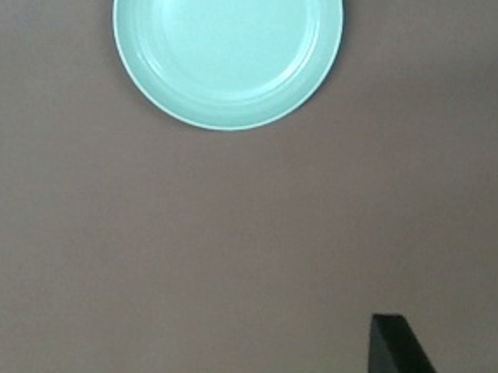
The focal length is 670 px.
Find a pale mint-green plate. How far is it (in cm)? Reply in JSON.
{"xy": [227, 4], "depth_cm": 60.1}
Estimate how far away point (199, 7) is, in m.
0.603
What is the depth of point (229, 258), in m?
0.666
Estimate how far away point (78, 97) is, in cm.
63.1
